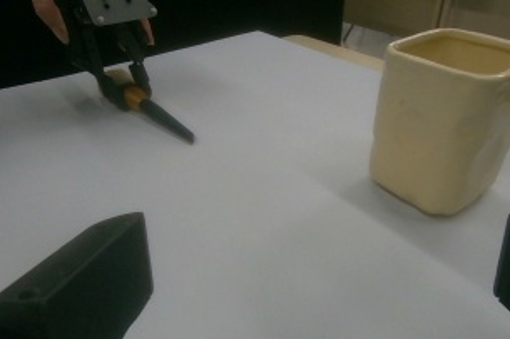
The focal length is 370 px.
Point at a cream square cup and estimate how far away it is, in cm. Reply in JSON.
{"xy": [460, 74], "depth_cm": 20.4}
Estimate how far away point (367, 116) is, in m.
0.404
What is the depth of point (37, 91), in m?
0.464
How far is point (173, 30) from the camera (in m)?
0.764
